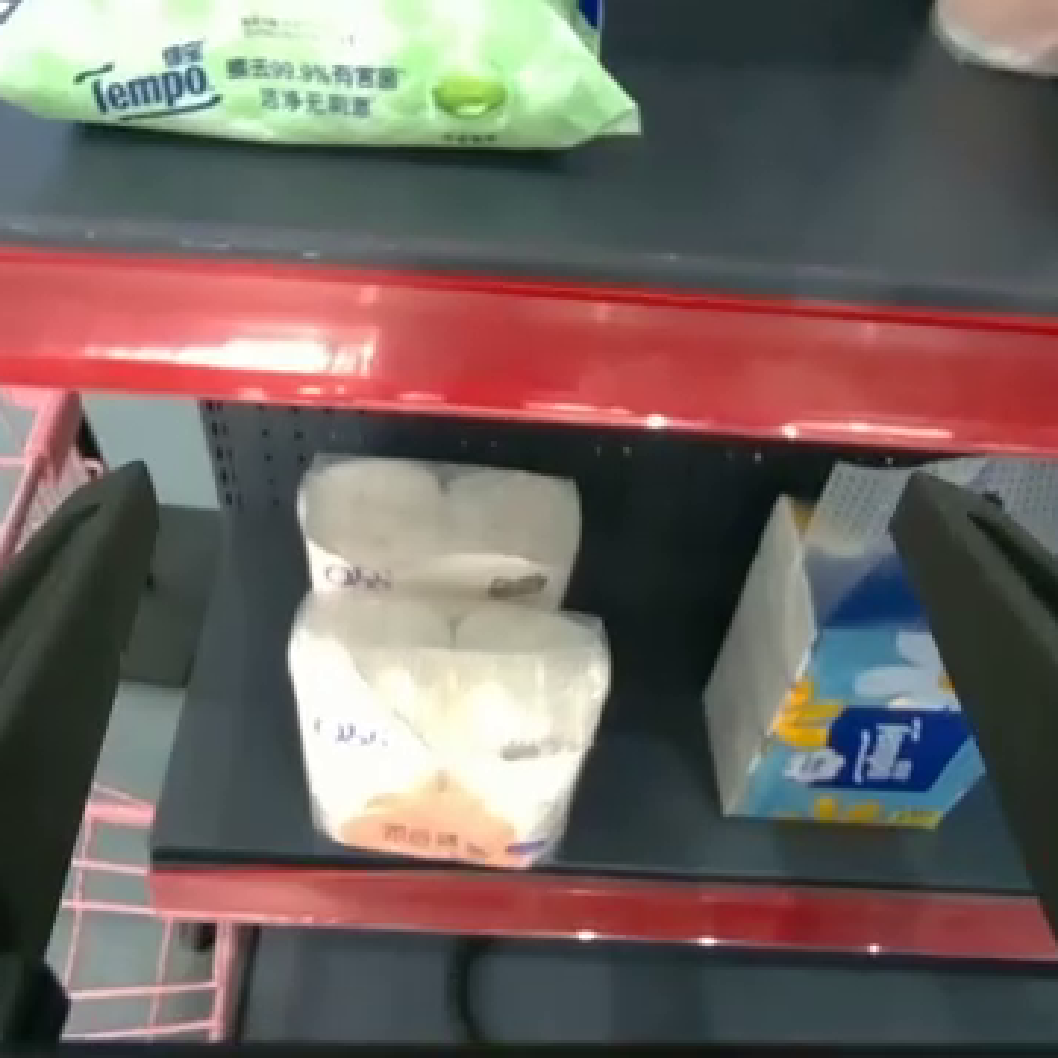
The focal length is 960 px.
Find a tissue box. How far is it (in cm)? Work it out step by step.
Position in the image: (418, 527)
Endpoints: (299, 519), (578, 541)
Size in pixels = √((578 - 299)² + (541 - 519)²) = 280 px
Real size ≈ 16.8 cm
Depth = focal length × real size / size in pixels = 960 × 16.8 / 280 = 57.6 cm
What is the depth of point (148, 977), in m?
1.02
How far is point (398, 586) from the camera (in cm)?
56.8
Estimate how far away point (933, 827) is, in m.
0.63
